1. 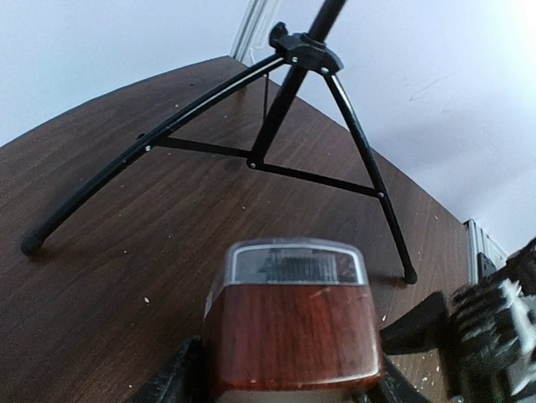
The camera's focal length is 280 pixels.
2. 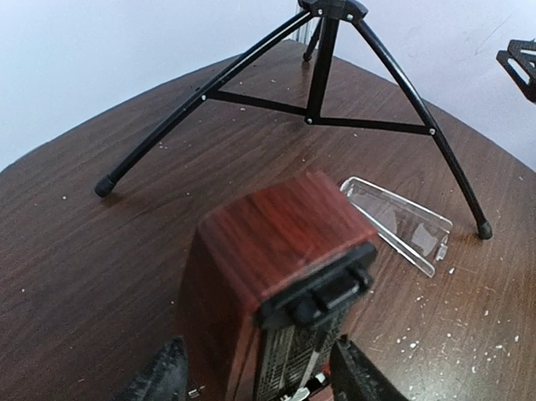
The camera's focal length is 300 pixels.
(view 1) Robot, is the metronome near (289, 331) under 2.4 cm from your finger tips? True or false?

false

